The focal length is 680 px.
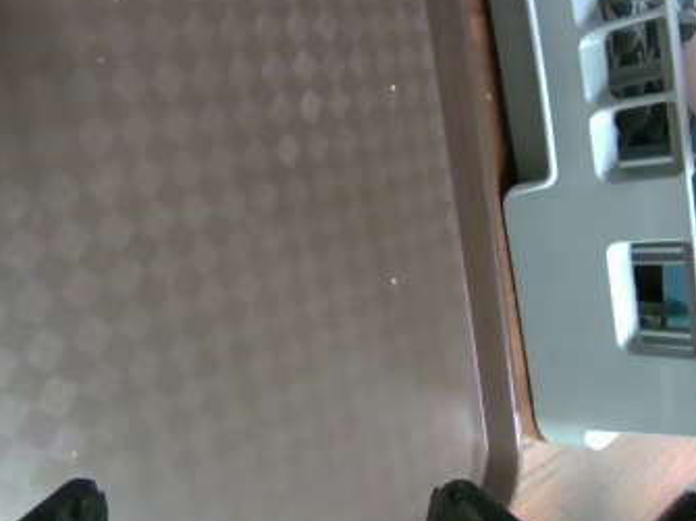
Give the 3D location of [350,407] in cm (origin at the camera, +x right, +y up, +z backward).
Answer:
(0.0, -7.1, -32.7)

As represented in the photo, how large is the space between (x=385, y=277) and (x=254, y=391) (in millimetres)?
94

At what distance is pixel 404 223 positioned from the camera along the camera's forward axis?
0.353m

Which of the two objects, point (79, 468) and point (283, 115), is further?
point (283, 115)

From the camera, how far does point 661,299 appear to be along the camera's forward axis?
0.383 metres

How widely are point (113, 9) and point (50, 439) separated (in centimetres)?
15.9

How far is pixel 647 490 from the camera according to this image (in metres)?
0.553

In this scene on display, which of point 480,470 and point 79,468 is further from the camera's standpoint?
point 480,470

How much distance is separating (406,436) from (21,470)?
0.647 ft

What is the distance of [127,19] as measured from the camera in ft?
0.815

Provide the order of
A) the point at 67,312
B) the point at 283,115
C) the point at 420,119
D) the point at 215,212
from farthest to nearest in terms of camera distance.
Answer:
1. the point at 420,119
2. the point at 283,115
3. the point at 215,212
4. the point at 67,312

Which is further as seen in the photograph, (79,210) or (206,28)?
(206,28)

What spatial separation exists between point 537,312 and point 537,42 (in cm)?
15.4

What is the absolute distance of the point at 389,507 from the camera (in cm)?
34.7

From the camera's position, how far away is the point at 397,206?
35.1cm

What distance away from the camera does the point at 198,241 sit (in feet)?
0.882

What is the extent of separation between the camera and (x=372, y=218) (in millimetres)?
339

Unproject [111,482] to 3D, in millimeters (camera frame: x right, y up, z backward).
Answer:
(-89, -83, -242)

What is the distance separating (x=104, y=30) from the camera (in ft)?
0.793

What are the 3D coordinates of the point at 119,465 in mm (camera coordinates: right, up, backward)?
(-86, -78, -244)

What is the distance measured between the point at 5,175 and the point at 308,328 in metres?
0.147

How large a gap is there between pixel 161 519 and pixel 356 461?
0.107 meters

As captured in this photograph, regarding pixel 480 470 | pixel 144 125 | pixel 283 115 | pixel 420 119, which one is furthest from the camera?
pixel 480 470
